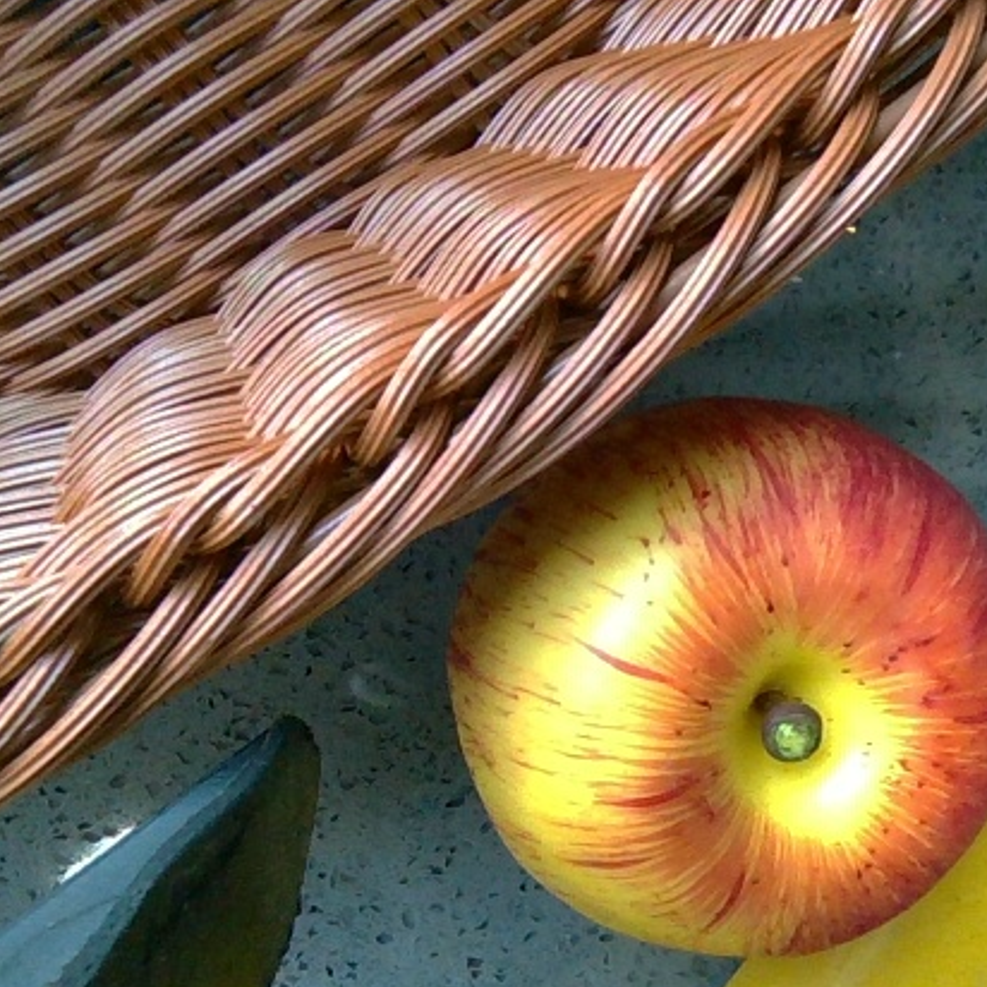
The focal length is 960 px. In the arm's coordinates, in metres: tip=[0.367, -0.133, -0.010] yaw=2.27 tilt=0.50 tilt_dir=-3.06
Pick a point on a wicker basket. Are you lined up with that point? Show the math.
Wicker basket: at (245, 264)
Going straight down, the gripper lands at: (686, 748)
Gap right in the image ≈ -0.046 m
Gap up in the image ≈ 0.057 m
Image right, in the arm's axes = (cos(yaw), sin(yaw)) = (cos(2.27), sin(2.27)) = (-0.644, 0.765)
Image up, in the arm's axes = (-sin(yaw), cos(yaw)) = (-0.765, -0.644)
Move = gap right * image right + gap up * image up = -0.046 * (-0.644, 0.765) + 0.057 * (-0.765, -0.644) = (-0.014, -0.072) m
Goal = tip + move = (0.367, -0.133) + (-0.014, -0.072) = (0.353, -0.205) m
Length of the move = sqrt((-0.014)^2 + (-0.072)^2) = 0.073 m
Lined up (within 0.02 m)? 0.073 >= 0.02, so no
